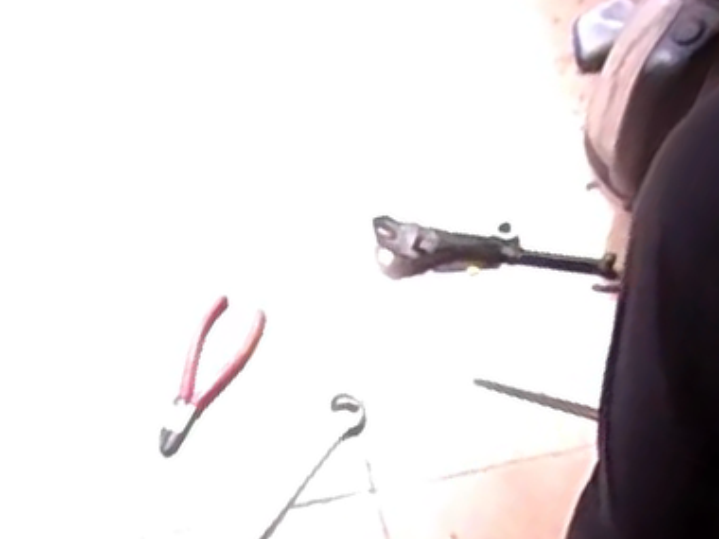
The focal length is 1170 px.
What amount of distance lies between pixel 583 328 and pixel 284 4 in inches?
18.85

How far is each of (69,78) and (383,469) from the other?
0.513 metres

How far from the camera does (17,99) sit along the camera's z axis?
1112 mm

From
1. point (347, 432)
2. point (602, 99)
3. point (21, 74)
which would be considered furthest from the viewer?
point (21, 74)

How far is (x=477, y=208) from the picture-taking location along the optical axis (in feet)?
3.415

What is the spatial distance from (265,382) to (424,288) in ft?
0.533

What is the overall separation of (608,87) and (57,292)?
0.496 meters

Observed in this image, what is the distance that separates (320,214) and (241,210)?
6.9 centimetres

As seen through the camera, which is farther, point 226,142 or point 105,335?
point 226,142

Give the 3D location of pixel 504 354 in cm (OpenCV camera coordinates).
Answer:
(11.7, 7.0, 96.9)

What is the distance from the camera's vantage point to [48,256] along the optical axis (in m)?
0.981

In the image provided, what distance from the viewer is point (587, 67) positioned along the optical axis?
3.763 ft

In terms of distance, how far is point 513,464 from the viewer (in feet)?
2.972

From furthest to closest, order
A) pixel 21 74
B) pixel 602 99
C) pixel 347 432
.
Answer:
pixel 21 74 → pixel 602 99 → pixel 347 432

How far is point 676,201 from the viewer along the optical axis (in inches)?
16.46

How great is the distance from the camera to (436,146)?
108.1cm

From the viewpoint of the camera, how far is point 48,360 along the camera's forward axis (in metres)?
0.949

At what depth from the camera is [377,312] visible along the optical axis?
98.7cm

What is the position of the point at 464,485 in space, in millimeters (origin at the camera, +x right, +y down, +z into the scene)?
(80, 164, 901)

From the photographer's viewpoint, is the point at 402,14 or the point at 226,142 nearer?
the point at 226,142

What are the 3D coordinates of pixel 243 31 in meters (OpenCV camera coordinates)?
(-0.119, -0.245, 1.203)

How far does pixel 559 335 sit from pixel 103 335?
376mm

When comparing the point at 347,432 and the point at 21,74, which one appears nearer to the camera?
the point at 347,432
